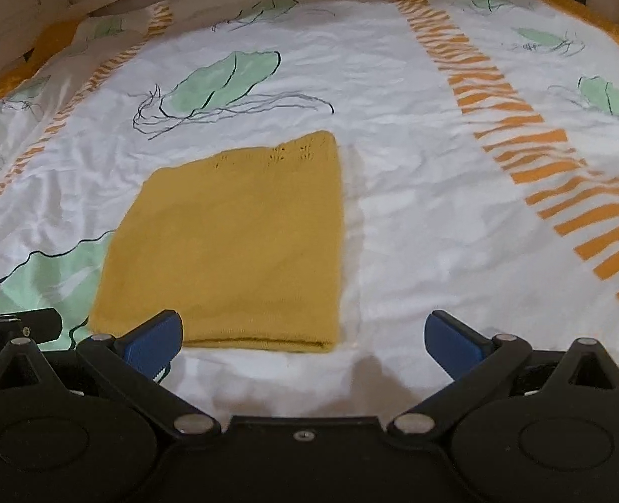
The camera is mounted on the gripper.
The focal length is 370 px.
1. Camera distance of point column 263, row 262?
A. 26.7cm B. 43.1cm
A
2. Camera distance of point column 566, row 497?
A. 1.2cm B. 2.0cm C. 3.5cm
C
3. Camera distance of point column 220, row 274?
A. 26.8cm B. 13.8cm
A
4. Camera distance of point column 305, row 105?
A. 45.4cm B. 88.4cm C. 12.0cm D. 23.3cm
A
